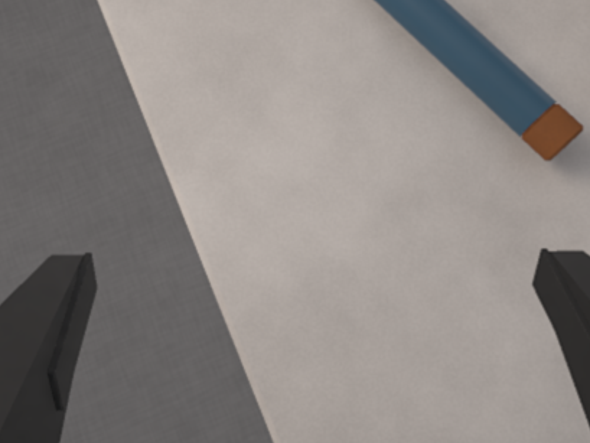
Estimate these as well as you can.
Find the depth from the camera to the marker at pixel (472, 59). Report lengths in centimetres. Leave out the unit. 23.3
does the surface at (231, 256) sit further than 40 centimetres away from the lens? nope
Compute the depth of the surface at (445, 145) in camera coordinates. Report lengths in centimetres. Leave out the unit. 24.1
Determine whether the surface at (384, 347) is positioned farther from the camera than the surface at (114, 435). nope
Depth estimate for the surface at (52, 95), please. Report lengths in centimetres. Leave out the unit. 92.1
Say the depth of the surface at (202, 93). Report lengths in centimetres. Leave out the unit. 24.4
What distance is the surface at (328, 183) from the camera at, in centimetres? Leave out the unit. 23.7
